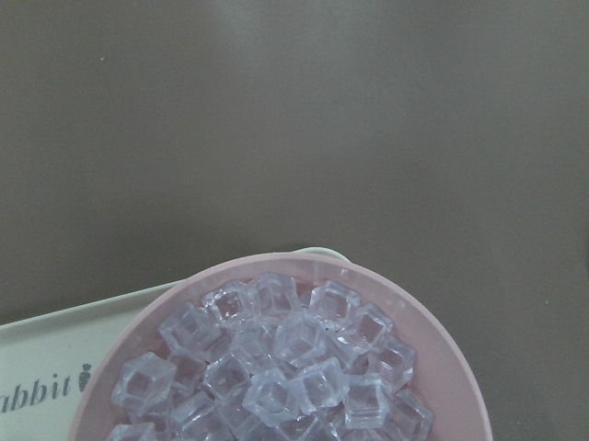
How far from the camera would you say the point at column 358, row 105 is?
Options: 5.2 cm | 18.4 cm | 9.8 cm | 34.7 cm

34.7 cm

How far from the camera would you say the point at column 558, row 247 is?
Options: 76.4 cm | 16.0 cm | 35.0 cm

35.0 cm

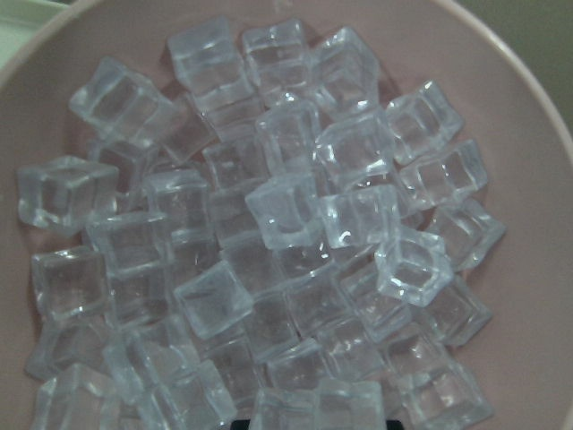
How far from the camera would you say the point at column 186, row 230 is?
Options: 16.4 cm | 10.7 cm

16.4 cm

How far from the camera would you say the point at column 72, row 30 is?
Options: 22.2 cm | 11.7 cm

11.7 cm

